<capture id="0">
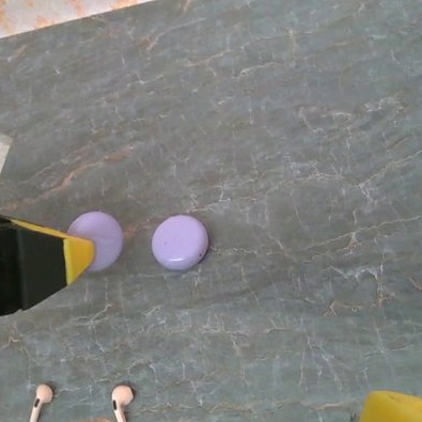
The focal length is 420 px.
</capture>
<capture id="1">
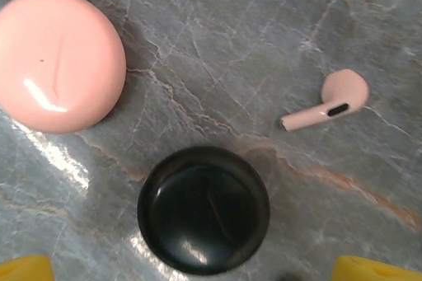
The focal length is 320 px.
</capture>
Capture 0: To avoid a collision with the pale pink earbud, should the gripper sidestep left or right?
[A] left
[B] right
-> [B] right
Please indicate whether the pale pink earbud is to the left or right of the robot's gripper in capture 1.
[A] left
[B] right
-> [B] right
